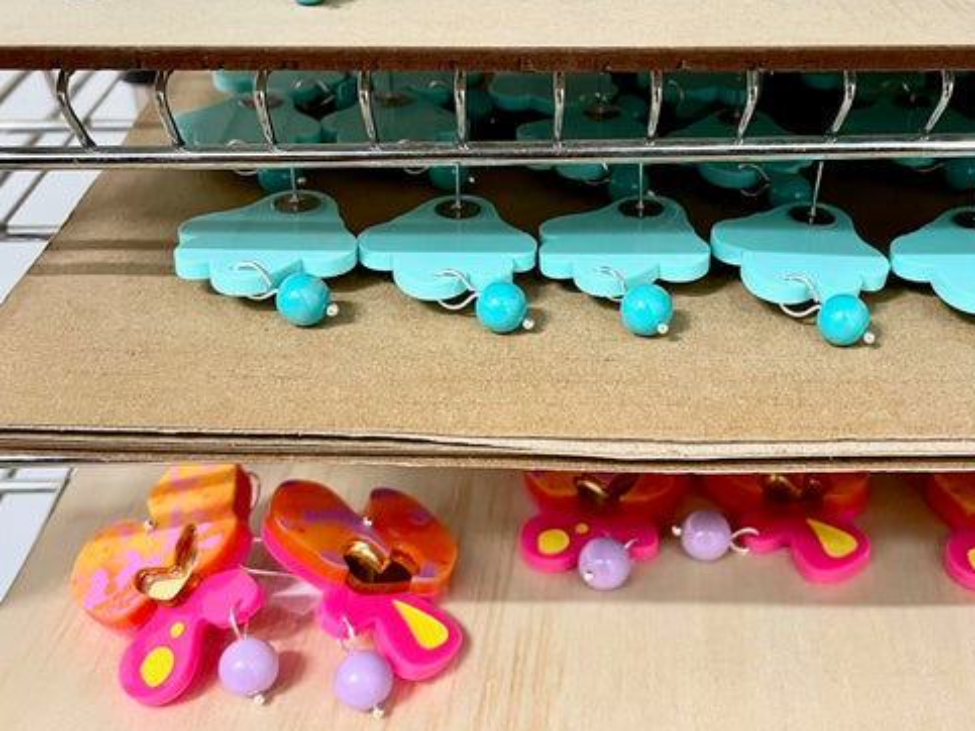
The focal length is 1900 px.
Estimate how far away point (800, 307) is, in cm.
35.0
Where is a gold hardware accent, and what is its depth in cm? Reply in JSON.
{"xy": [172, 574], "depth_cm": 36.5}
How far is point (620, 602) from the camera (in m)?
0.37
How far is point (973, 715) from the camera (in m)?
0.35
